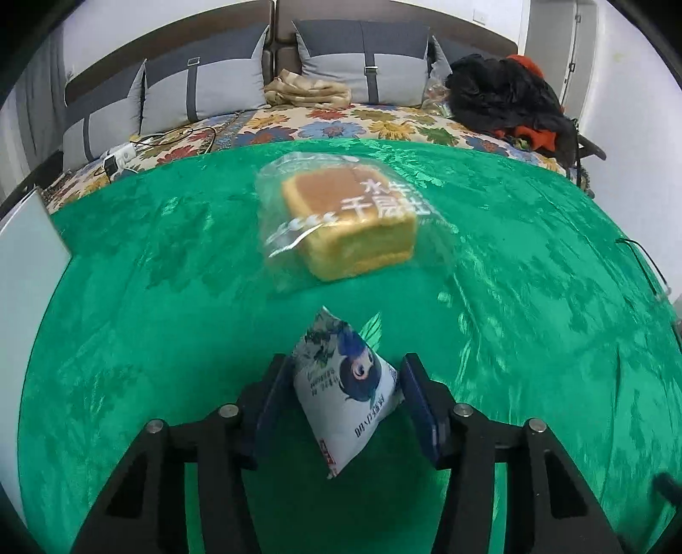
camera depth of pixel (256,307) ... 6 inches
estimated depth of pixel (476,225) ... 8 inches
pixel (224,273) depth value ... 6 inches
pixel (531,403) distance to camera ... 4 inches
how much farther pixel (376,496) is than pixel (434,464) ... 1 inch
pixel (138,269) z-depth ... 6 inches
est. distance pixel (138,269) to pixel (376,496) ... 9 inches
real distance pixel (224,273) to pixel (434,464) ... 6 inches
